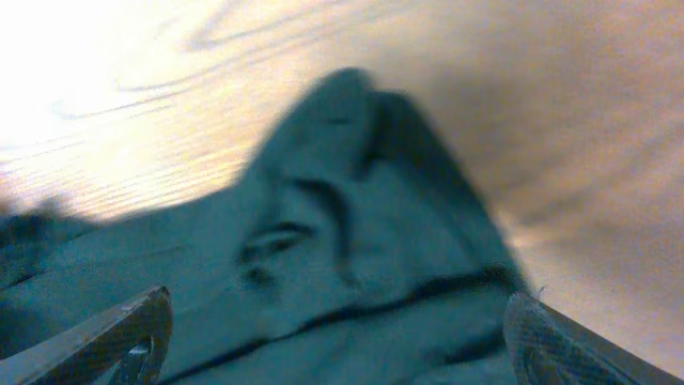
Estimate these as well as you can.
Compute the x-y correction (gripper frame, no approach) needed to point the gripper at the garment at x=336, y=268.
left by 0.1 inches, down by 3.0 inches
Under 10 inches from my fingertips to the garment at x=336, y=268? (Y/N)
Y
